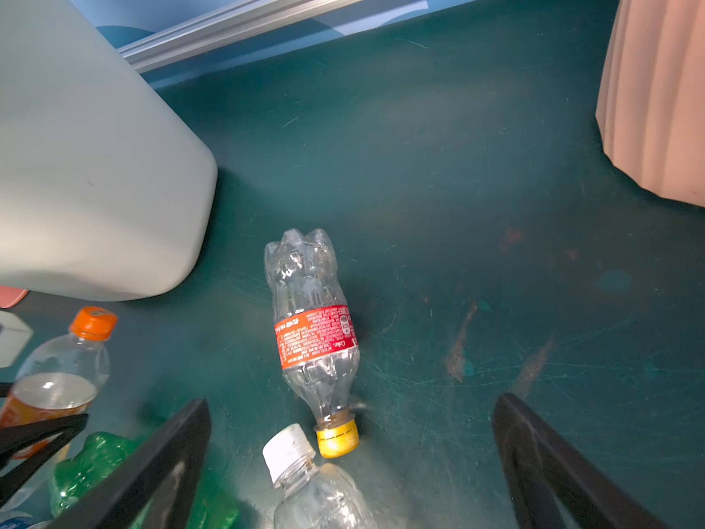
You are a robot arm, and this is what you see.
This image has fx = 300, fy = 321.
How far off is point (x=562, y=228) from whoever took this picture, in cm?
Approx. 23.7 cm
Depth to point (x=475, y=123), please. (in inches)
Approx. 11.5 in
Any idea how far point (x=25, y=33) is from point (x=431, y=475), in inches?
Approx. 15.7 in
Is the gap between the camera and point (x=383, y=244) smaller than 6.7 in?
No
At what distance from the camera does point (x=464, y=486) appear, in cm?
Approx. 20.9 cm
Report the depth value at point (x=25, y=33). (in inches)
Approx. 7.4 in
